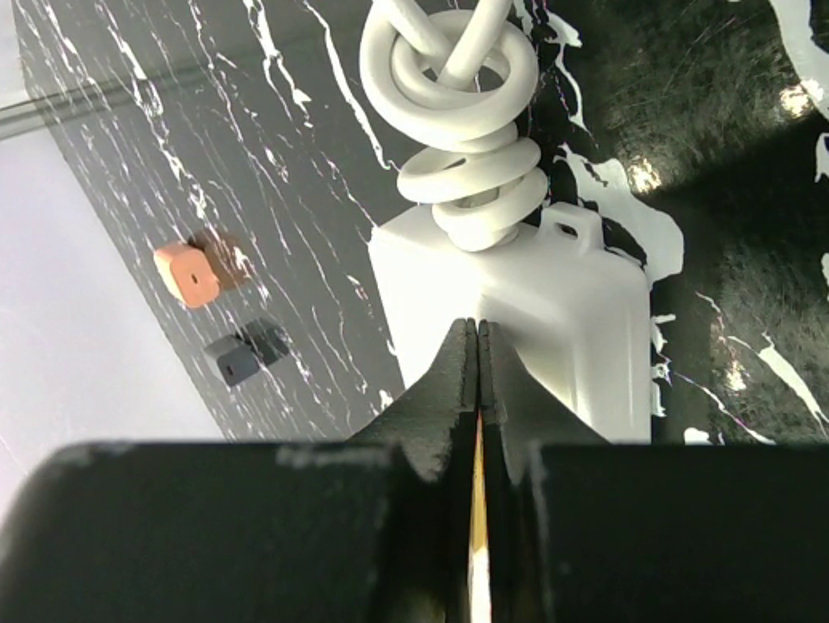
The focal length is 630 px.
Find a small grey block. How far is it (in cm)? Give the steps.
Position in the image: (232, 359)
Edges: (220, 339), (245, 379)
Apparent span = sqrt((245 - 220)^2 + (379 - 339)^2) = 47 px
Actual span ≈ 3.7 cm
Distance from the camera = focal length * actual span / apparent span = 630 * 3.7 / 47 = 49.6 cm
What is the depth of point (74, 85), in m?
0.547
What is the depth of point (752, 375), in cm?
13.8
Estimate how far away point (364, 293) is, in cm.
27.8
